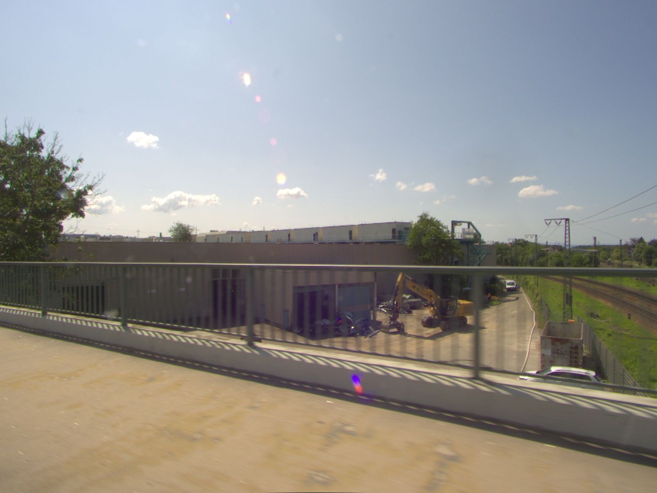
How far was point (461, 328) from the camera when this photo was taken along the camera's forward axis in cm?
4619

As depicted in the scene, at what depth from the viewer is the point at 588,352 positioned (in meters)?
34.1

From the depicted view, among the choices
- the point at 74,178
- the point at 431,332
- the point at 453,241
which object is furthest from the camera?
the point at 453,241

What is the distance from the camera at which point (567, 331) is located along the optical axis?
1350 inches

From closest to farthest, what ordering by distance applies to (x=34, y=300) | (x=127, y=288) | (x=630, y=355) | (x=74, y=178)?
(x=127, y=288), (x=34, y=300), (x=74, y=178), (x=630, y=355)

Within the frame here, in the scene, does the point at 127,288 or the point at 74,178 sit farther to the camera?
the point at 74,178

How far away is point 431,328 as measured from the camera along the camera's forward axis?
4588cm

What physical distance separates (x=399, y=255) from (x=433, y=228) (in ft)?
23.2

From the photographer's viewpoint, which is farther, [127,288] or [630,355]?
[630,355]

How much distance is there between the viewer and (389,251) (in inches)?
2670

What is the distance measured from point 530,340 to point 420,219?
32299 mm

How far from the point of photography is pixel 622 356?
1355 inches

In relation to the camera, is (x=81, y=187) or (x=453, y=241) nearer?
(x=81, y=187)

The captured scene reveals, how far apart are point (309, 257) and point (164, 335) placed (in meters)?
24.3

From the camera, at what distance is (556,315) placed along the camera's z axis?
2090 inches

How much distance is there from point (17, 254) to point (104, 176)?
513 cm

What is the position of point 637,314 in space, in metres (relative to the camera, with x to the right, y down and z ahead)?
(44.53, 9.51, 59.70)

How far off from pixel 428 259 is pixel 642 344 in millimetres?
31532

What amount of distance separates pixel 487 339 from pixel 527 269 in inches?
1605

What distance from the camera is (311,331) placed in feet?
138

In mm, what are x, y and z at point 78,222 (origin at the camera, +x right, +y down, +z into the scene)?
(-11268, -1023, 17733)

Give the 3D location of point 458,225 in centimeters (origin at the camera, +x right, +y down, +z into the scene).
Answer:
(2415, -372, 7599)

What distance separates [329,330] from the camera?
41.7 m
